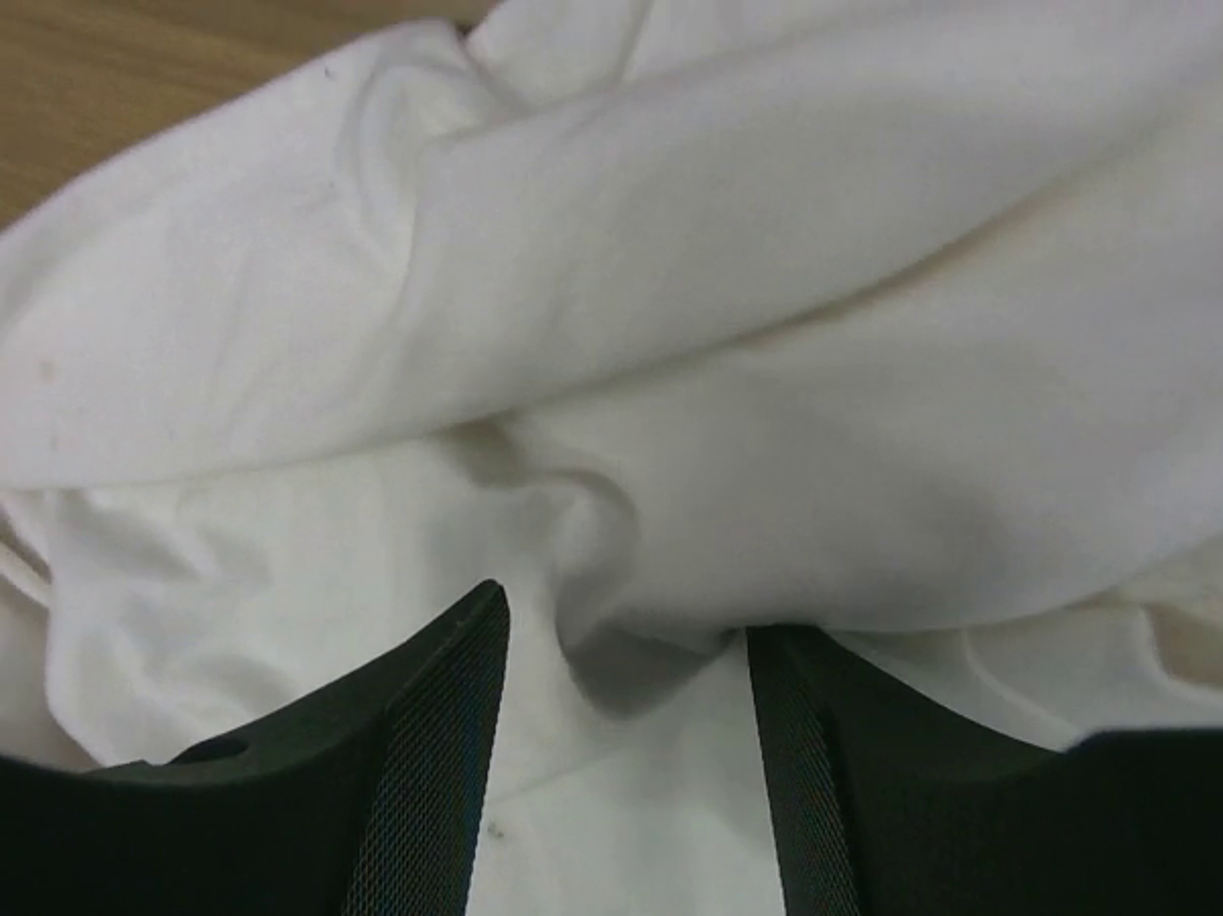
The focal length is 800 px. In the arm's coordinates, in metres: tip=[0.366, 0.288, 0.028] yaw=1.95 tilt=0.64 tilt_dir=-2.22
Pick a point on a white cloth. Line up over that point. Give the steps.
White cloth: pixel (693, 319)
Spot straight below the gripper: (629, 589)
Error right in the image ≈ 0.017 m
Error up in the image ≈ 0.053 m
Image right, in the arm's axes = (cos(yaw), sin(yaw)) = (cos(1.95), sin(1.95)) = (-0.370, 0.929)
Image up, in the arm's axes = (-sin(yaw), cos(yaw)) = (-0.929, -0.370)
Move = error right × image right + error up × image up = 0.017 × (-0.370, 0.929) + 0.053 × (-0.929, -0.370) = (-0.056, -0.004) m
Goal = tip + move = (0.366, 0.288) + (-0.056, -0.004) = (0.310, 0.284) m
Distance to move = √((-0.056)² + (-0.004)²) = 0.056 m
Lined up to begin with (within 0.02 m)? 0.056 ≥ 0.02, so no
